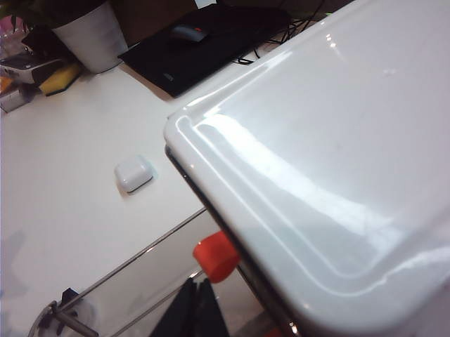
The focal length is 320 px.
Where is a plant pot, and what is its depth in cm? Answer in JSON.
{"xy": [93, 36], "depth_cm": 79.3}
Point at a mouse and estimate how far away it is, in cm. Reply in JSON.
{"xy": [181, 31], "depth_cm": 66.9}
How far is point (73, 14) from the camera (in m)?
0.758
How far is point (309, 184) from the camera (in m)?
0.096
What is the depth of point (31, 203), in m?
0.476
